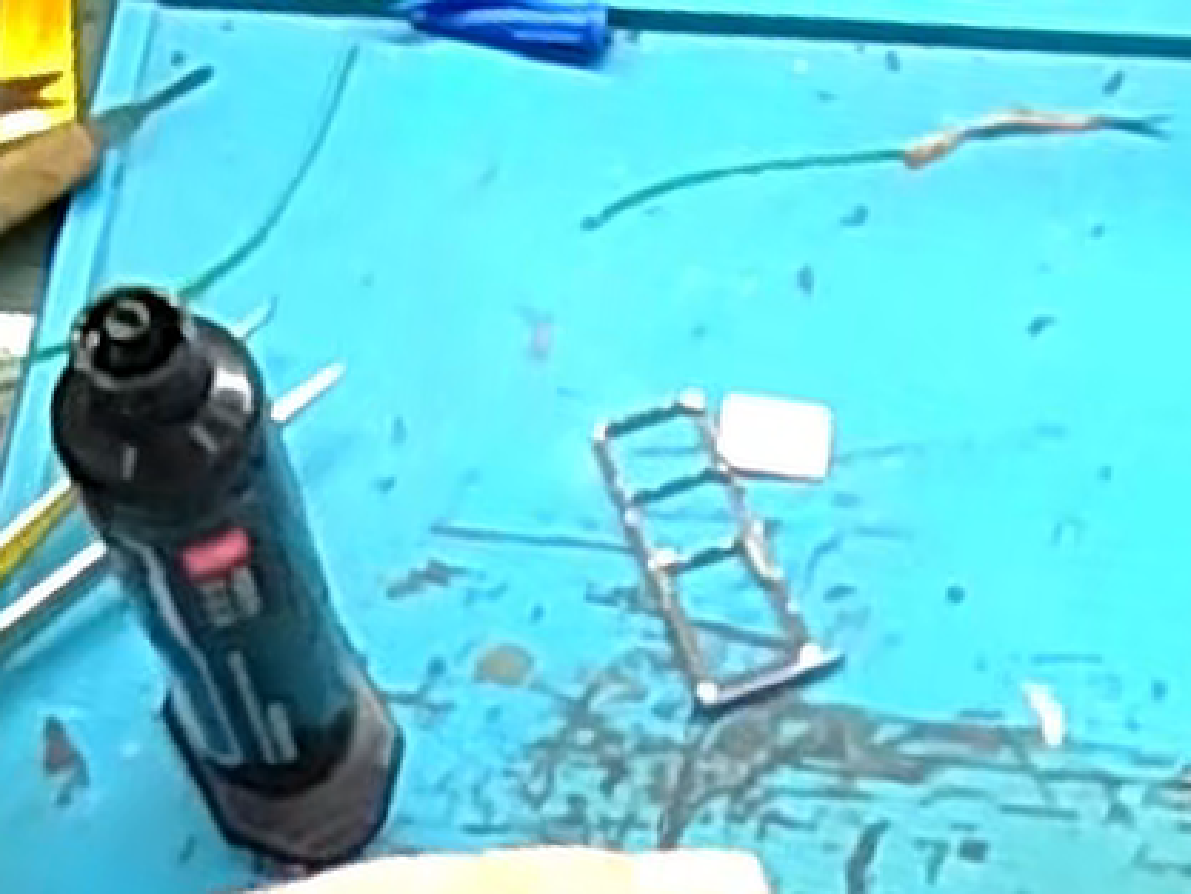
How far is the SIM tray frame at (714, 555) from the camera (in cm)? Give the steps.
Edges: (646, 405), (773, 698)
True span ≈ 3.8 cm
Span in pixels = √((773 − 646)² + (698 − 405)²) = 319 px
Focal length ≈ 2280 px
Distance = focal length × true span / span in pixels = 2280 × 3.8 / 319 = 27.2 cm
